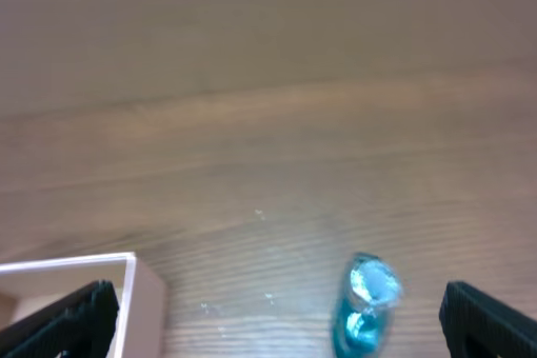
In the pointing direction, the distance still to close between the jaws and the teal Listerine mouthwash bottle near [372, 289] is 4.0 inches.
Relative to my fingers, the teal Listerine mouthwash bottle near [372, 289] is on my right.
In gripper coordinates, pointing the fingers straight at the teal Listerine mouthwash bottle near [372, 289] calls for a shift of 2.5 inches to the right and 3.6 inches down.
